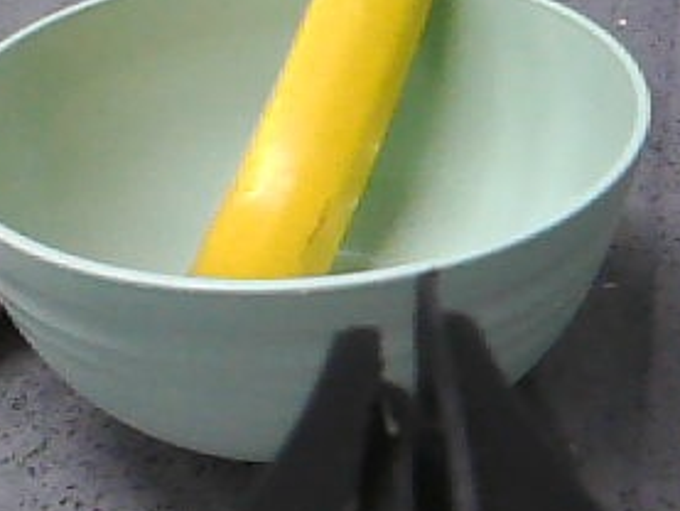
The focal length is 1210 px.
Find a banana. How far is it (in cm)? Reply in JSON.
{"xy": [285, 212], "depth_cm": 36.7}
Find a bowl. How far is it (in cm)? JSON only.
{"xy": [94, 136], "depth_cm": 40.6}
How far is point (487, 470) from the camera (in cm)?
8.5
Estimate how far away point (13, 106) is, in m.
0.37
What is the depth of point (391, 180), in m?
0.44
